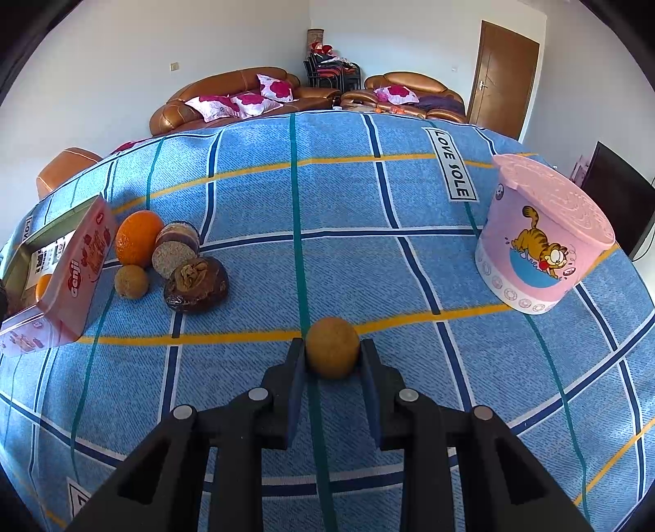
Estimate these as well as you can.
With the gripper opened to 1.3 centimetres, will the small round yellow-green fruit at (333, 340) fit between the fingers?
=> no
